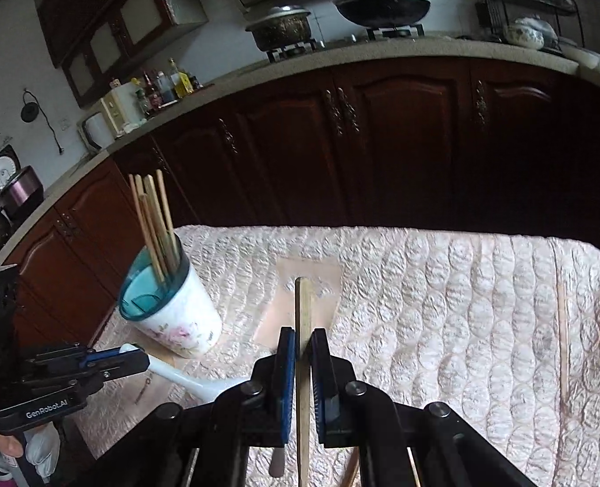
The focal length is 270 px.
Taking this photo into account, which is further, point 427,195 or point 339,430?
point 427,195

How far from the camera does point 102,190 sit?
3.623 ft

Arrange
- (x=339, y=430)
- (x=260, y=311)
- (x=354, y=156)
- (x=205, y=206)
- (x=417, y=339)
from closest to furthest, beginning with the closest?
(x=339, y=430)
(x=417, y=339)
(x=260, y=311)
(x=354, y=156)
(x=205, y=206)

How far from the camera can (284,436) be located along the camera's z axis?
0.205 ft

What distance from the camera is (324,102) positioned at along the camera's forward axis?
0.738 metres

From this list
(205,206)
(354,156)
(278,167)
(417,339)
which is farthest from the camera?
(205,206)

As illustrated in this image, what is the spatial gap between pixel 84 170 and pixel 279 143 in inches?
39.07

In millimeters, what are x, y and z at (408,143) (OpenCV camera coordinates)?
(327, -306, 738)

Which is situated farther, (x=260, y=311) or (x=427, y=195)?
(x=427, y=195)

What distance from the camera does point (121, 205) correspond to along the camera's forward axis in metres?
1.218

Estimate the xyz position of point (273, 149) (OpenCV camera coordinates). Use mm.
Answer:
(-91, -329, 907)

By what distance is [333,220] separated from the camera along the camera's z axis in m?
1.053

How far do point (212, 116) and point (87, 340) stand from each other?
1.202 m

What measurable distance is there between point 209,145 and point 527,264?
3.379 feet

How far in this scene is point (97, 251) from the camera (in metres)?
1.091

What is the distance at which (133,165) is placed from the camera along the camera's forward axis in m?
1.139

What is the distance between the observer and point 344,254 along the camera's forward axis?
0.344 metres

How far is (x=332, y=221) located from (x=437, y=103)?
596mm

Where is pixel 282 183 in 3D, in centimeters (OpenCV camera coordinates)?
(-6.5, -22.5, 100.1)

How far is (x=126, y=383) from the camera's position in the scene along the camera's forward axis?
32.0 centimetres

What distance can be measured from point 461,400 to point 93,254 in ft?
4.829

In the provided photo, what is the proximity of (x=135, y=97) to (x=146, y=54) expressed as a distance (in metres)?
0.270

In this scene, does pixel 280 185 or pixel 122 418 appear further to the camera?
pixel 280 185
